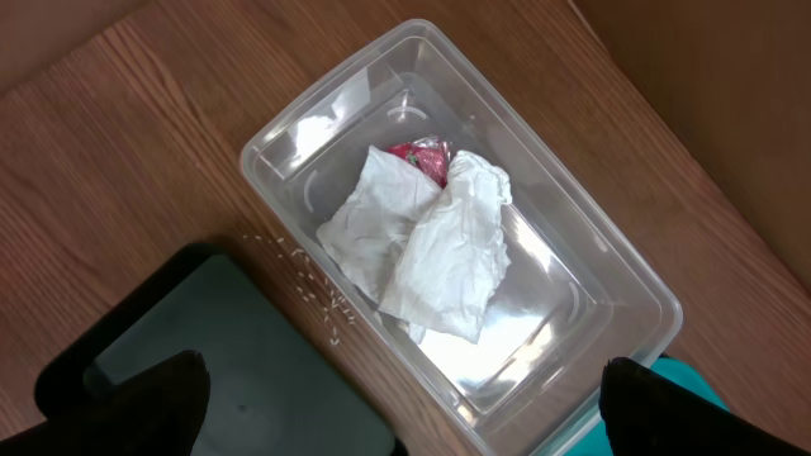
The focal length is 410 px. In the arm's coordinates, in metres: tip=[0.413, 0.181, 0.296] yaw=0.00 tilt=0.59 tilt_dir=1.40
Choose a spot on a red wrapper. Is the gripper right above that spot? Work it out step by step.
Red wrapper: at (426, 152)
Where the gripper would land: (372, 305)
Gap right in the picture ≈ 0.049 m
Gap up in the picture ≈ 0.140 m
Picture right, in the arm's axes = (cos(yaw), sin(yaw)) = (cos(0.00), sin(0.00)) = (1.000, 0.000)
Picture up, in the arm's axes = (-sin(yaw), cos(yaw)) = (0.000, 1.000)
Move = gap right × picture right + gap up × picture up = 0.049 × (1.000, 0.000) + 0.140 × (0.000, 1.000) = (0.049, 0.140) m
Goal = tip + move = (0.413, 0.181) + (0.049, 0.140) = (0.462, 0.321) m
Distance to move = √(0.049² + 0.140²) = 0.148 m
Lined up (within 0.02 m)? 0.148 ≥ 0.02, so no
